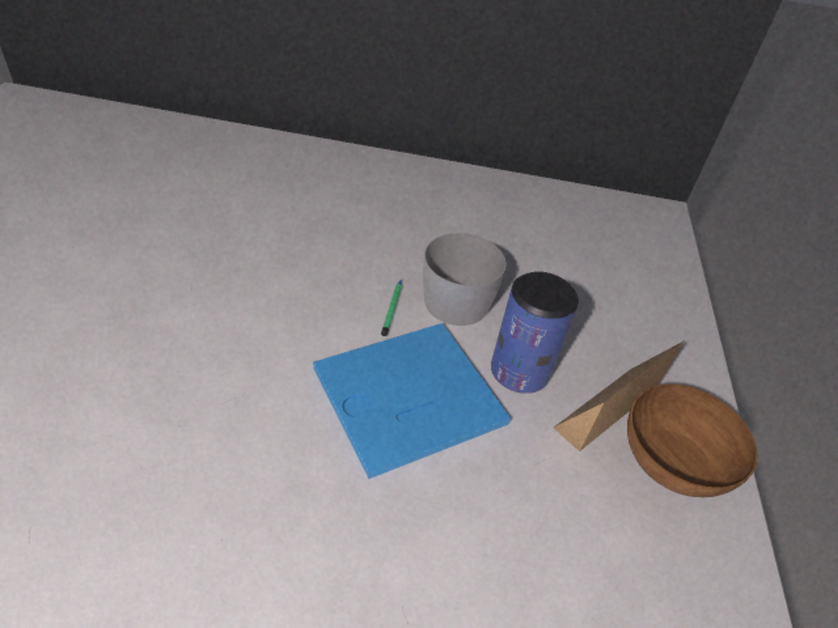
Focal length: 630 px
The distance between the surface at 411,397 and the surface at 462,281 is 7.9 inches.
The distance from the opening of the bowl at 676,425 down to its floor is 1.8 inches.
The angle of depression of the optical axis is 44 deg.
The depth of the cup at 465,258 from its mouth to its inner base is 2.5 inches.
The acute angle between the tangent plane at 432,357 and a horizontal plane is 0 deg.
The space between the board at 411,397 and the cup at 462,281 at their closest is 0.4 inches.
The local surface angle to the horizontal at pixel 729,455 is 57 deg.
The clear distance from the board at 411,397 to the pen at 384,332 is 0.5 inches.
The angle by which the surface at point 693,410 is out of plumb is 26 deg.
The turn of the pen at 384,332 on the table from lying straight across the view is 80 deg.
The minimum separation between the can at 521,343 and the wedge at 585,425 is 1.6 inches.
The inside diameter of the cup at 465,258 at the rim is 3.6 inches.
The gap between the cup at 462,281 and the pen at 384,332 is 1.1 inches.
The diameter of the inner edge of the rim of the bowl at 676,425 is 4.5 inches.
